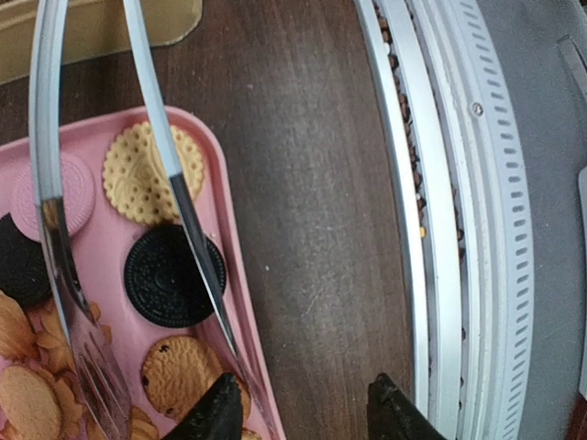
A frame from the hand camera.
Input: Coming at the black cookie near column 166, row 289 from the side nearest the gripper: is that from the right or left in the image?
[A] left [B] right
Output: B
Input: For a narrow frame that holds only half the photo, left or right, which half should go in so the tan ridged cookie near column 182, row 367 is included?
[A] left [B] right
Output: A
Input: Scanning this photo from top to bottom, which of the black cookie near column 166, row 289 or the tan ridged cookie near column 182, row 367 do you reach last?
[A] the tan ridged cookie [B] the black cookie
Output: A
